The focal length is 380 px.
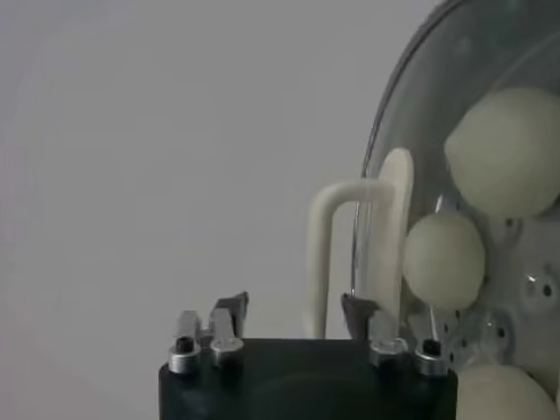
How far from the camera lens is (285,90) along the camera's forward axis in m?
0.533

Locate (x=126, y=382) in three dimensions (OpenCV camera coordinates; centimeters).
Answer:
(-23.4, 26.2, 56.6)

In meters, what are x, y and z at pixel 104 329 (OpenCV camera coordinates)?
(-0.260, 0.176, 0.553)

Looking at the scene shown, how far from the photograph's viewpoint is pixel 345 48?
530mm

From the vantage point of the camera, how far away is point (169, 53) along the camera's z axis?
0.520 m

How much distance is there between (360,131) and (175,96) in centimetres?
26.9

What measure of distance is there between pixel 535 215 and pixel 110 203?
50.8 cm

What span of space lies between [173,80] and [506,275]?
46.9 cm

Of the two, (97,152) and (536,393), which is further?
(97,152)

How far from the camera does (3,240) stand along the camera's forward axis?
0.531 metres

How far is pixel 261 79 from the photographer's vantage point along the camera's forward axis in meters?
0.530

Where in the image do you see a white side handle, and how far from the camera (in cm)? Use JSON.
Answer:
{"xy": [346, 244], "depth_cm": 55.9}

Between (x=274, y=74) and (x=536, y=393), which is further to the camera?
(x=274, y=74)

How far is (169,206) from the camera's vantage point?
542mm

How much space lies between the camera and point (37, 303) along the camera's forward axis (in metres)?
0.543

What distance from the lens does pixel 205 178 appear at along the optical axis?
54.2 centimetres

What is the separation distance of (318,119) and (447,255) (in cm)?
34.3
